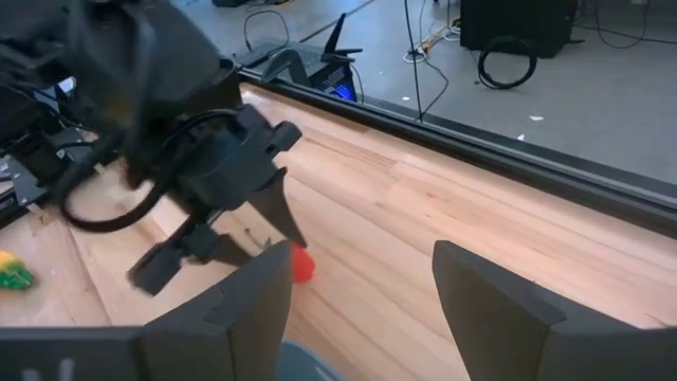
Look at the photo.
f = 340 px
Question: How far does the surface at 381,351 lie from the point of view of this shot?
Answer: 27.2 centimetres

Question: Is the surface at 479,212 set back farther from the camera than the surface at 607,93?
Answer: No

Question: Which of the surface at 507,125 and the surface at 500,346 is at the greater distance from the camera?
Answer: The surface at 507,125

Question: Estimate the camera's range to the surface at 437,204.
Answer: 36.4 centimetres

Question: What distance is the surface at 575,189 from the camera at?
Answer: 31.9 centimetres

